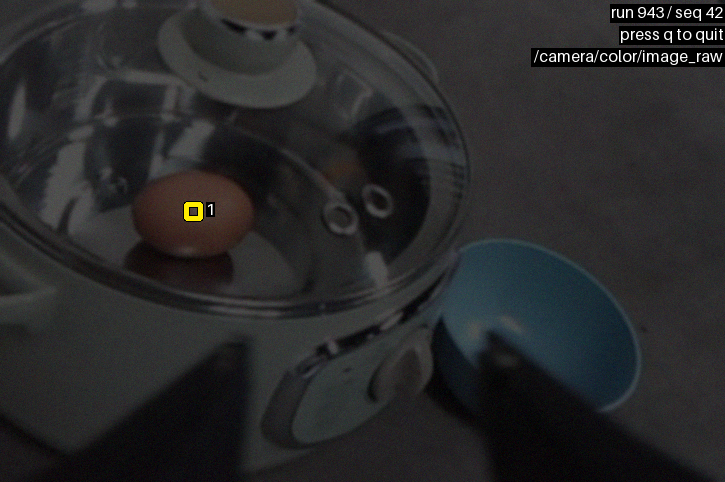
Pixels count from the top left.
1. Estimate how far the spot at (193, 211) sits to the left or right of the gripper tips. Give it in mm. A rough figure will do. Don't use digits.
Eighty-seven millimetres to the left
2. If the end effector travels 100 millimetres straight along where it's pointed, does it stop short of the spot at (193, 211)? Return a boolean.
True
